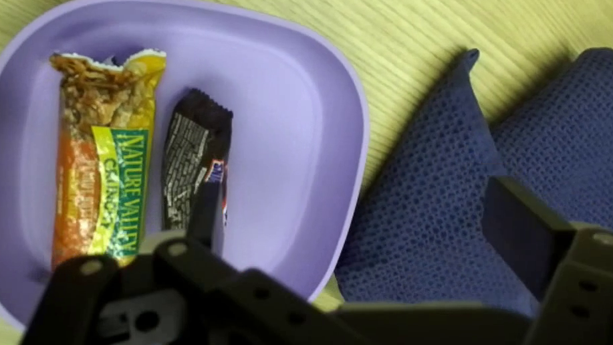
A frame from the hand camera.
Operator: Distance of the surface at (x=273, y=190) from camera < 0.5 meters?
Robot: yes
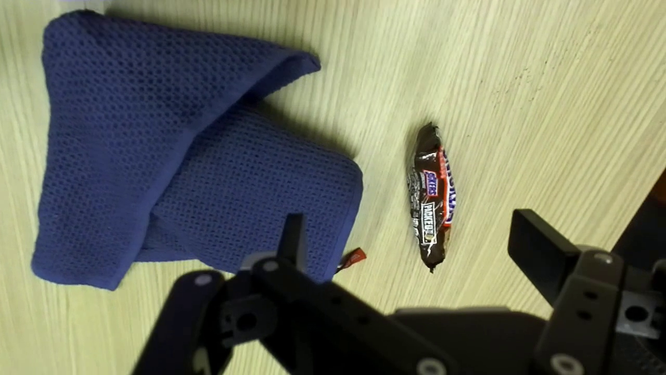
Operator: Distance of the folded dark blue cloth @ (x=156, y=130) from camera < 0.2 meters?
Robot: no
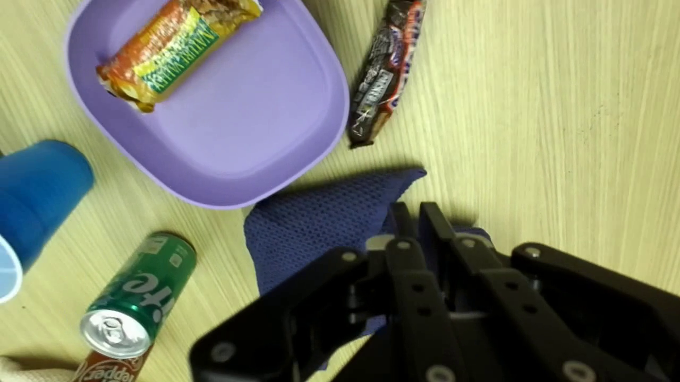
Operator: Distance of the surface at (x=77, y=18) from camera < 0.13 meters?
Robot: no
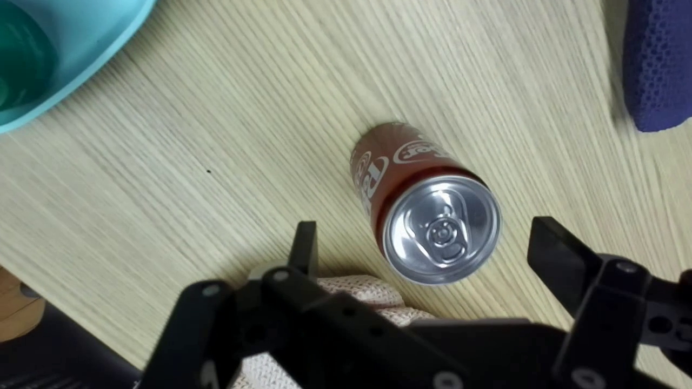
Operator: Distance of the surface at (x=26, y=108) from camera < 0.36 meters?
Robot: yes
